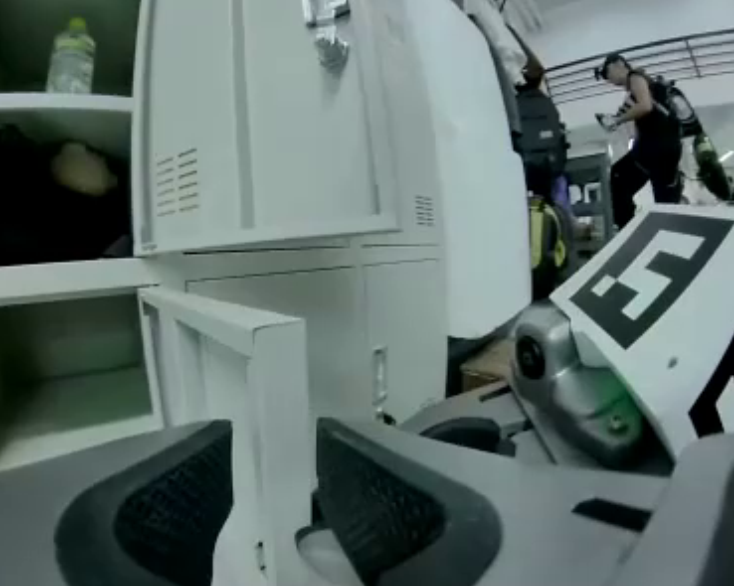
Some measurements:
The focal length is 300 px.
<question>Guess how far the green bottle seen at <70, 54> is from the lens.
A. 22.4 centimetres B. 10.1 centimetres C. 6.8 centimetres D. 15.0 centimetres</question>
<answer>A. 22.4 centimetres</answer>
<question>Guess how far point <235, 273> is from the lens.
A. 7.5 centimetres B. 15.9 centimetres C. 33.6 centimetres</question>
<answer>C. 33.6 centimetres</answer>
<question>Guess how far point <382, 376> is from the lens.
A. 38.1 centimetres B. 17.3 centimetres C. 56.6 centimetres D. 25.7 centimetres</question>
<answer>C. 56.6 centimetres</answer>
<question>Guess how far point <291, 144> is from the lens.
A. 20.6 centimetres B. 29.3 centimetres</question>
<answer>A. 20.6 centimetres</answer>
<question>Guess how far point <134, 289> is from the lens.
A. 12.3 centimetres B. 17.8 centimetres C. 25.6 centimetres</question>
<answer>C. 25.6 centimetres</answer>
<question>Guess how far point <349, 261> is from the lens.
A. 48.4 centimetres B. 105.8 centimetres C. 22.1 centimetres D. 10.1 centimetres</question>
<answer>A. 48.4 centimetres</answer>
